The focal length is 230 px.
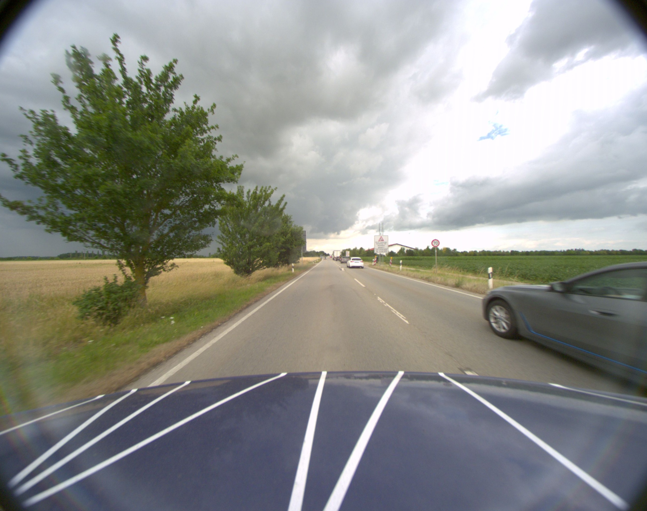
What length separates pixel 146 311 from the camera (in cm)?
687

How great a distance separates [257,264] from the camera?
15.9m

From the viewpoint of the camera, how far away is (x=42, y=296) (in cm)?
997

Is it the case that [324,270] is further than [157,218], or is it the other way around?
[324,270]

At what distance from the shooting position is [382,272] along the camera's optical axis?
23.2m

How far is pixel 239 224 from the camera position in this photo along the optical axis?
50.3 ft

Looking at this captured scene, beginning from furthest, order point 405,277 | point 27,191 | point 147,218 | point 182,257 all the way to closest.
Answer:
point 405,277
point 182,257
point 147,218
point 27,191

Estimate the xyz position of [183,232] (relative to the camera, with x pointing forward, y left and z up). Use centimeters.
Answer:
(724, 449, 81)

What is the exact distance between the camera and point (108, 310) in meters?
5.20

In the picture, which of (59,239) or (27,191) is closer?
(27,191)

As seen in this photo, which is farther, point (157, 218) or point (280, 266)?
point (280, 266)

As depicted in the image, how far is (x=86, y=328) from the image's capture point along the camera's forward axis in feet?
16.4

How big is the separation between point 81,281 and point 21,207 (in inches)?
566

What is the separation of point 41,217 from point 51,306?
678 centimetres

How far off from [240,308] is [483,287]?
9952 mm

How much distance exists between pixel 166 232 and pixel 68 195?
264cm

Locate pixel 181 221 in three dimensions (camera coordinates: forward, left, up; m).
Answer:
(7.30, 4.60, 1.17)

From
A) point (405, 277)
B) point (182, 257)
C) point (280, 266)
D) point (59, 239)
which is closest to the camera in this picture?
point (59, 239)

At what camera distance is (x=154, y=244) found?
274 inches

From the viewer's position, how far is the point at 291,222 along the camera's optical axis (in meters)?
26.2

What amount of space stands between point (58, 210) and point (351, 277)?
14664 mm

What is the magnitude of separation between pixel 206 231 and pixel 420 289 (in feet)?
32.9

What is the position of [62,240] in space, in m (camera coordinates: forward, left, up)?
(5.46, 6.31, 0.42)
